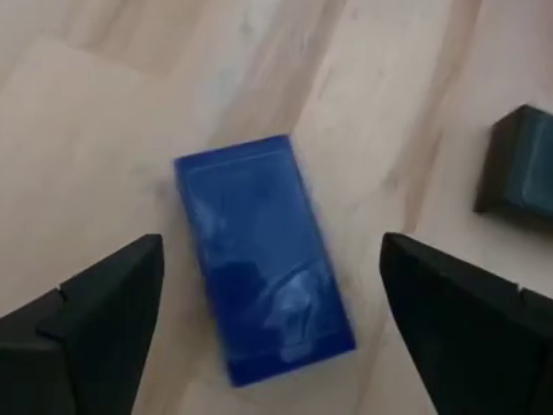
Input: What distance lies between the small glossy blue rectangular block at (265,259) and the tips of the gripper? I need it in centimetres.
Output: 0.3 cm
